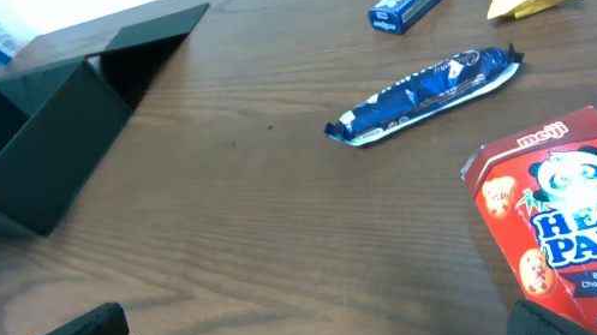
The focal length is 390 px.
Question: Seen in this image, does the Hello Panda box at (593, 223) lie right or left of the gripper?
Answer: right

Question: Depth relative to the camera, the small blue packet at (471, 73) vs the Hello Panda box at (593, 223): closer or farther?
Answer: farther

Question: So in this frame, is the gripper off to the left or the right of the small blue packet?
Answer: left

Question: Tell me if the small blue packet is up or down from the Hello Panda box at (593, 223) in this photo.
Answer: up

